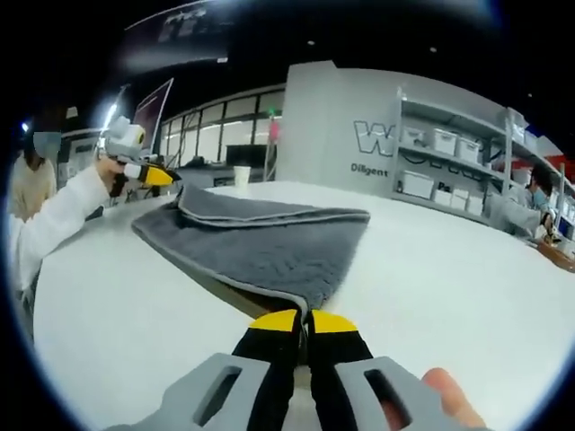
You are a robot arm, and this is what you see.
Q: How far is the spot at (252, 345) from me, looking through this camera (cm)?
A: 7.3 cm.
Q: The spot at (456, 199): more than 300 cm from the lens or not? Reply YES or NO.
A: NO.
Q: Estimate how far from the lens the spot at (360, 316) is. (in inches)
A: 5.6 in.
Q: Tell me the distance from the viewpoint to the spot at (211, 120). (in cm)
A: 387.6 cm.
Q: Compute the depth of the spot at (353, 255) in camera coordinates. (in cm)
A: 25.5 cm.
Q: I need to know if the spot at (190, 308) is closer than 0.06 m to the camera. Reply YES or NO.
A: NO.
